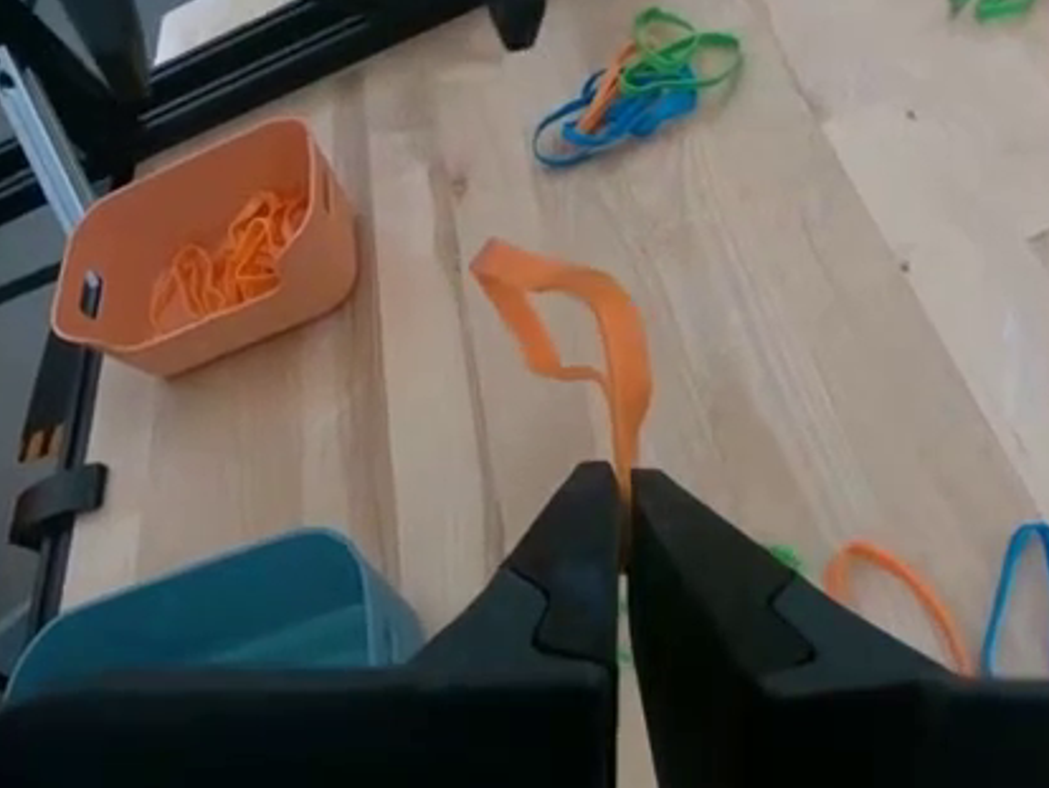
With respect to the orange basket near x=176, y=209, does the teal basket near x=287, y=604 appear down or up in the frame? Down.
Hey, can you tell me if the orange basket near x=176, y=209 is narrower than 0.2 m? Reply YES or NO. YES.
